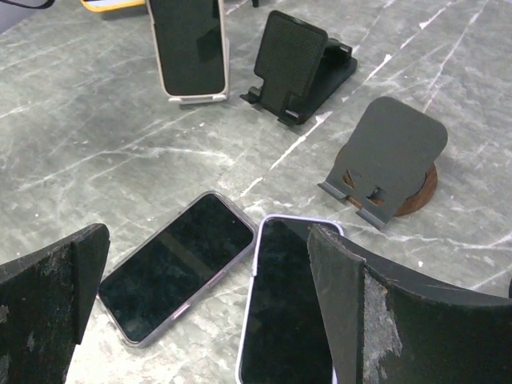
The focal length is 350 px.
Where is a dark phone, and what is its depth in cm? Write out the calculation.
Location: (187, 19)
Edges: (156, 49), (223, 44)
Apparent size = sqrt((223 - 156)^2 + (49 - 44)^2) = 67 px
Physical size ≈ 7.2 cm
Depth = focal length * physical size / apparent size = 350 * 7.2 / 67 = 37.6 cm
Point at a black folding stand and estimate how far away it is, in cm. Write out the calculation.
Location: (305, 64)
Edges: (279, 120), (318, 28)
Apparent size = sqrt((318 - 279)^2 + (120 - 28)^2) = 100 px
Physical size ≈ 9.7 cm
Depth = focal length * physical size / apparent size = 350 * 9.7 / 100 = 33.9 cm
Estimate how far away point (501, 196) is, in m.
0.314
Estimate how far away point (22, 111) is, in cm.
46.5
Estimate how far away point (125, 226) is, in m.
0.358
